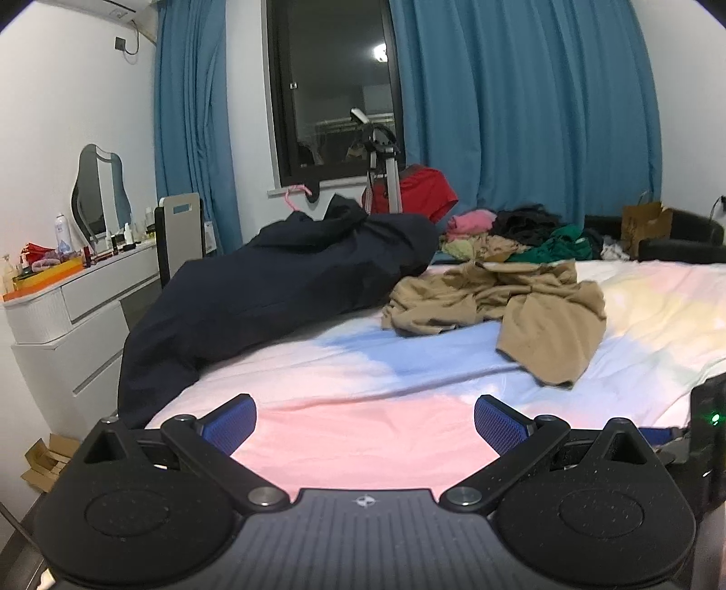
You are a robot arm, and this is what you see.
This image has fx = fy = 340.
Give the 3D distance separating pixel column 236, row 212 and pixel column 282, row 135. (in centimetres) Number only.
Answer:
54.0
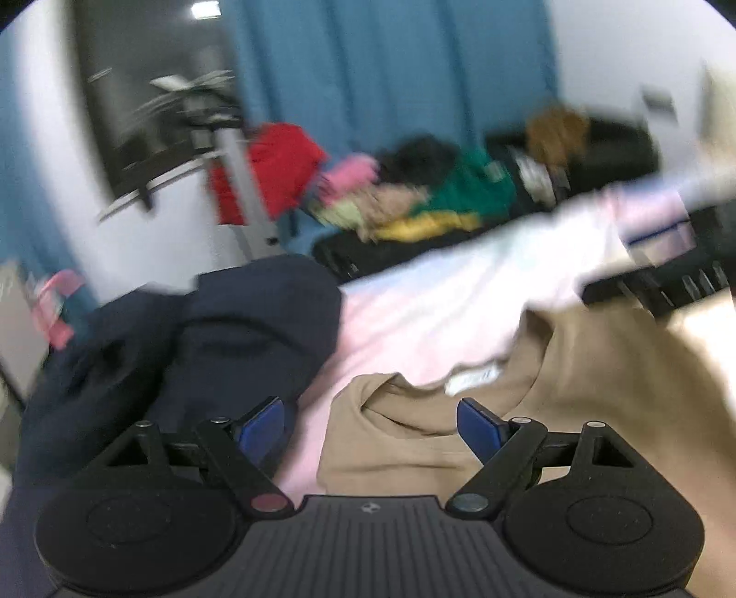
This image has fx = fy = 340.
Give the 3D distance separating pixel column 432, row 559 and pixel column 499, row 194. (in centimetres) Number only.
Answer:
91.4
